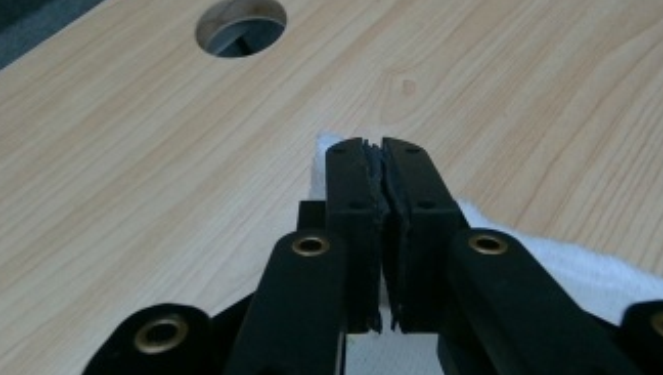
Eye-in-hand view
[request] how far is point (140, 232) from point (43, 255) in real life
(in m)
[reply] 0.039 metres
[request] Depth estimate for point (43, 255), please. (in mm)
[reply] 176 millimetres
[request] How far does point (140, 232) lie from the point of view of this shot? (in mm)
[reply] 177 millimetres
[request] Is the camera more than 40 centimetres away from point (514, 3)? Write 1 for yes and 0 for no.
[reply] 0
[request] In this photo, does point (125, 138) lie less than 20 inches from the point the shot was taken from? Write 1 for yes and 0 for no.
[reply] 1
